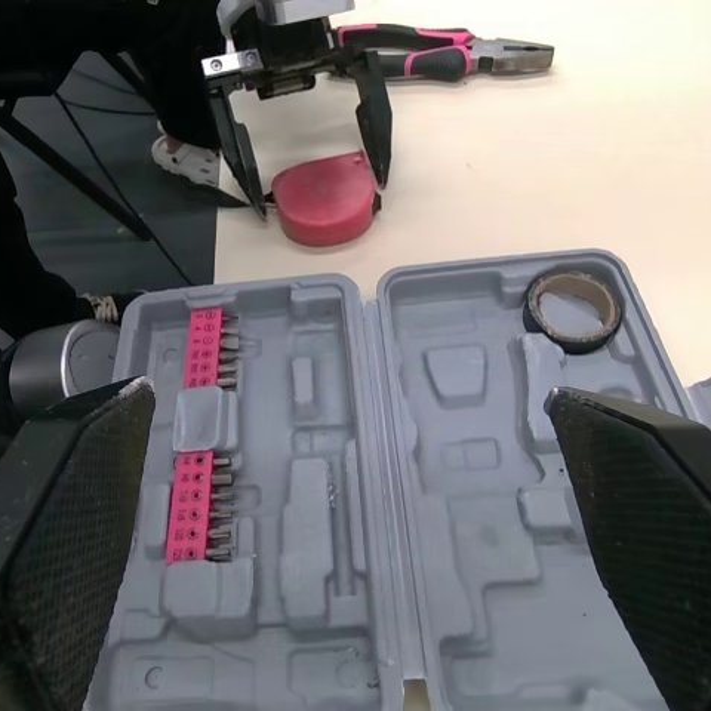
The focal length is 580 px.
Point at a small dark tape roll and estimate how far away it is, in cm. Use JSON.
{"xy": [578, 285], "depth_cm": 27.8}
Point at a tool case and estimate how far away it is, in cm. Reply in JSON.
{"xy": [409, 541], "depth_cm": 21.9}
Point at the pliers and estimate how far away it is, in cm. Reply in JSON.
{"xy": [443, 55], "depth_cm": 38.9}
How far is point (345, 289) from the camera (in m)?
0.28
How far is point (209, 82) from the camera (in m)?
0.32
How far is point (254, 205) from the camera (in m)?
0.34
